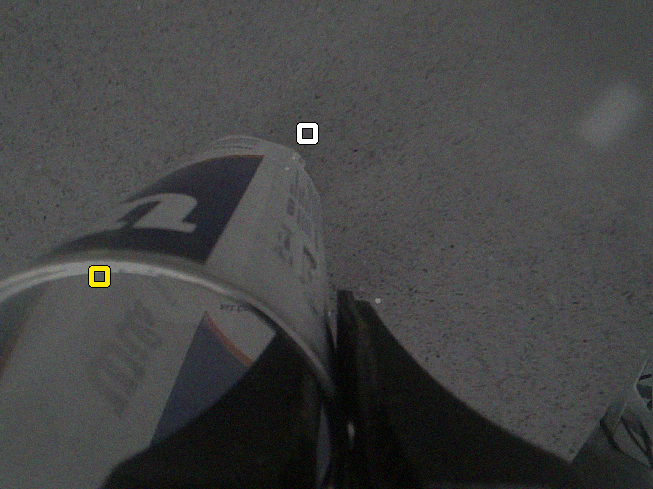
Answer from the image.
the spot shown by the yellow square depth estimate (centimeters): 14.5
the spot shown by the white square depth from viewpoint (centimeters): 35.7
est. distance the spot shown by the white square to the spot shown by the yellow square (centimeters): 23.2
